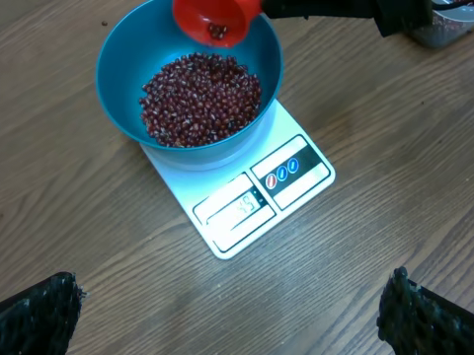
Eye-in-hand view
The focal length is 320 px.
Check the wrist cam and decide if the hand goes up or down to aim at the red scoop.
Up.

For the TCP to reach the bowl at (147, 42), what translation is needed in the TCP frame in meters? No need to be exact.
Left by 0.09 meters, up by 0.05 meters and forward by 0.29 meters.

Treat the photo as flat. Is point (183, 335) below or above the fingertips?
Below.

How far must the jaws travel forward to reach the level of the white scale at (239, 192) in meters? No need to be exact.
0.22 meters.

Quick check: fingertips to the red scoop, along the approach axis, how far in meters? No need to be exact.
0.23 meters.

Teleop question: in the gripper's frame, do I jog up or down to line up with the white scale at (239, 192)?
Down.

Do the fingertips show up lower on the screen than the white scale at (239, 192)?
Yes.

